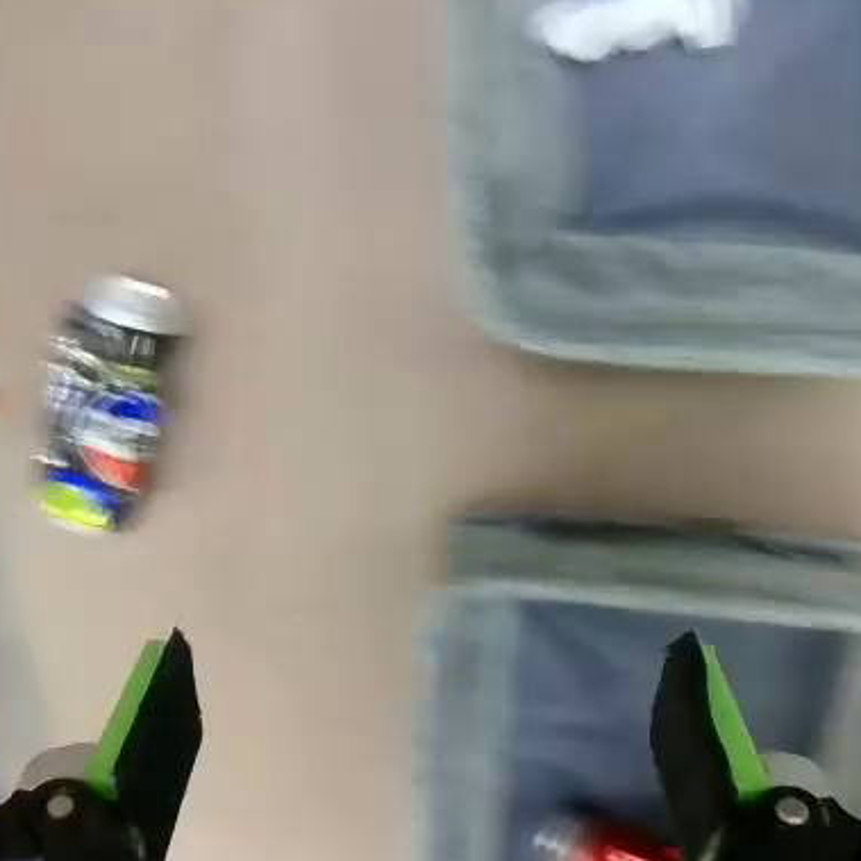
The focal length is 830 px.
What does the dark can at pixel (114,341) measure lengthwise?
That's around 12.0 centimetres.
